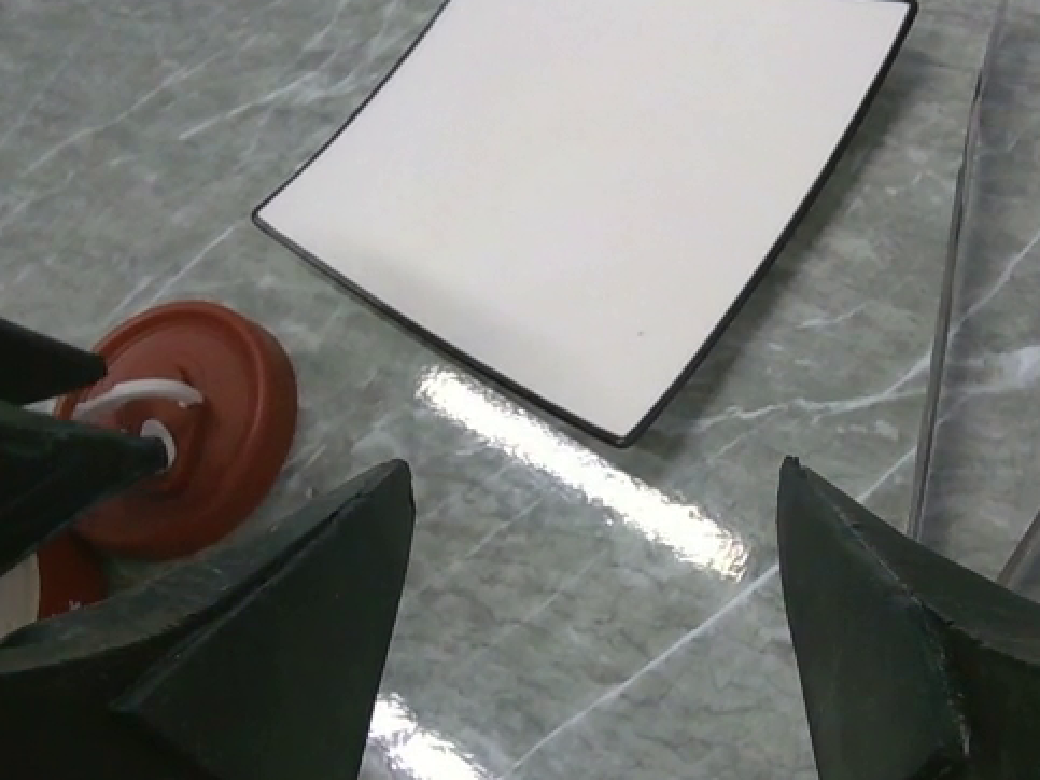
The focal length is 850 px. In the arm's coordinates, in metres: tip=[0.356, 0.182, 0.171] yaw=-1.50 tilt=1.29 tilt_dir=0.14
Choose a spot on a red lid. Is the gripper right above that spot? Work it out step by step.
Red lid: at (231, 438)
Where the gripper would land: (725, 615)
Error right in the image ≈ -0.201 m
Error up in the image ≈ 0.076 m
Image right, in the arm's axes = (cos(yaw), sin(yaw)) = (cos(-1.50), sin(-1.50)) = (0.071, -0.997)
Image up, in the arm's axes = (-sin(yaw), cos(yaw)) = (0.997, 0.071)
Move = error right × image right + error up × image up = -0.201 × (0.071, -0.997) + 0.076 × (0.997, 0.071) = (0.062, 0.206) m
New position = tip + move = (0.356, 0.182) + (0.062, 0.206) = (0.418, 0.388) m
Length of the move = √(0.062² + 0.206²) = 0.215 m
Lined up (within 0.02 m)? 0.215 ≥ 0.02, so no
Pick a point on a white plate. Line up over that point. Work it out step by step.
White plate: at (571, 179)
Where the gripper would land: (725, 615)
Error right in the image ≈ -0.054 m
Error up in the image ≈ 0.179 m
Image right, in the arm's axes = (cos(yaw), sin(yaw)) = (cos(-1.50), sin(-1.50)) = (0.071, -0.997)
Image up, in the arm's axes = (-sin(yaw), cos(yaw)) = (0.997, 0.071)
Move = error right × image right + error up × image up = -0.054 × (0.071, -0.997) + 0.179 × (0.997, 0.071) = (0.175, 0.067) m
New position = tip + move = (0.356, 0.182) + (0.175, 0.067) = (0.531, 0.249) m
Length of the move = √(0.175² + 0.067²) = 0.187 m
Lined up before moving (within 0.02 m)? 0.187 ≥ 0.02, so no
